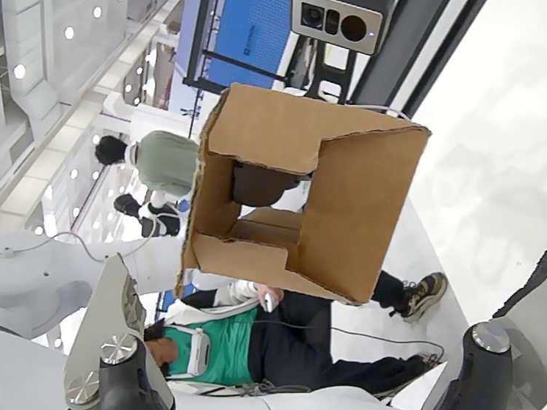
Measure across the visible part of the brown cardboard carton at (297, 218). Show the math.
Real size ≈ 8.0 cm
Edges: (283, 288), (322, 101)
Size in pixels = √((322 − 283)² + (288 − 101)²) = 191 px
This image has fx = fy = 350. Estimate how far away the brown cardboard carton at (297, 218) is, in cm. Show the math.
Depth = focal length × real size / size in pixels = 350 × 8.0 / 191 = 14.7 cm
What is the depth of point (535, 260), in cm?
33.9
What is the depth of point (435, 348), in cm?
132.2
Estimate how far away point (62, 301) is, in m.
0.46
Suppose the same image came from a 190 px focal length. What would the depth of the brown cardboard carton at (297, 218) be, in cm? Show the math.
Depth = focal length × real size / size in pixels = 190 × 8.0 / 191 = 8.0 cm
